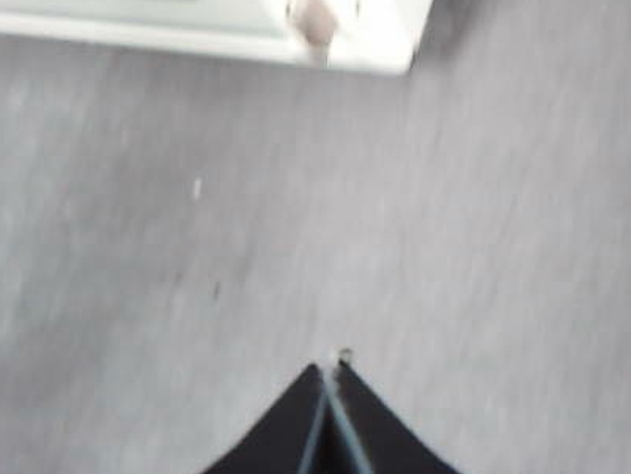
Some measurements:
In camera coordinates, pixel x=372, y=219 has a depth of 35.7 cm.
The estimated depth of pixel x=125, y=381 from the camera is 37.2 cm.
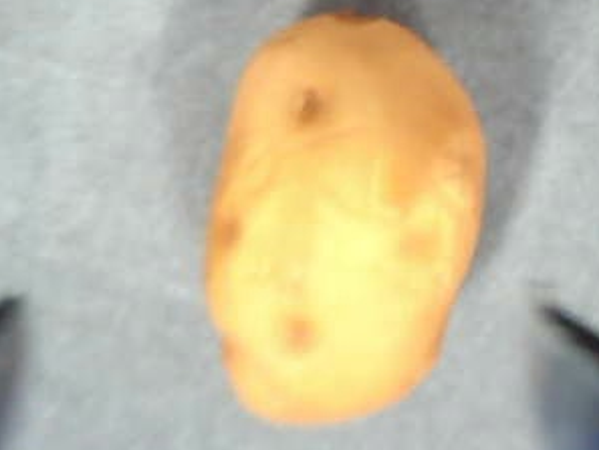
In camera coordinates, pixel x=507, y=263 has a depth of 24.0 cm.
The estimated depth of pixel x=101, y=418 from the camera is 27.8 cm.
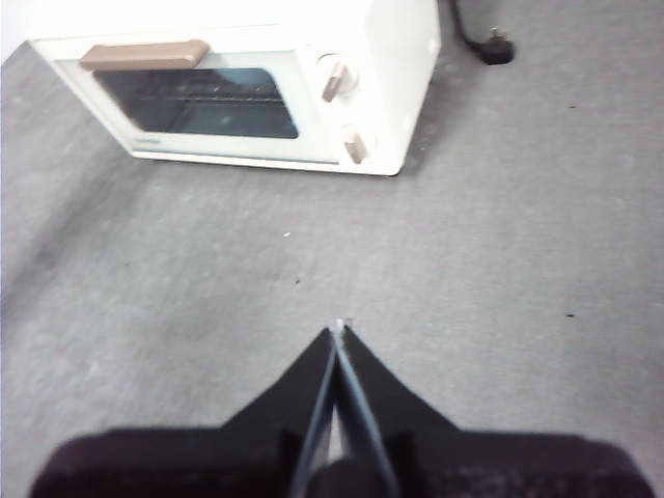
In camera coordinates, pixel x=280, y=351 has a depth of 43.5 cm.
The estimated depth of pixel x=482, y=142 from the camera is 50.6 cm.
